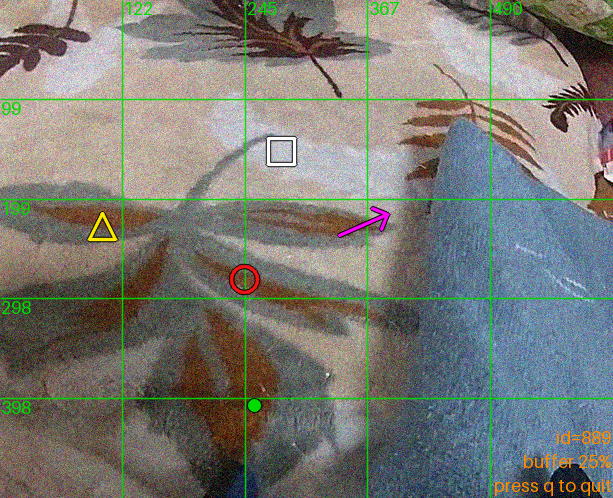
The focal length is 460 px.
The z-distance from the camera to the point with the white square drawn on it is 8.1 inches.
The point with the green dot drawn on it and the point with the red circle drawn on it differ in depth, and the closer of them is the point with the green dot drawn on it.
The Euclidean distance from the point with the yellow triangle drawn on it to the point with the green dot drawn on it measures 3.4 inches.
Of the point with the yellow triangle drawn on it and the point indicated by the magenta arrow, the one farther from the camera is the point indicated by the magenta arrow.
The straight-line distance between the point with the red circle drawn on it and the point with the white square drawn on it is 2.9 inches.
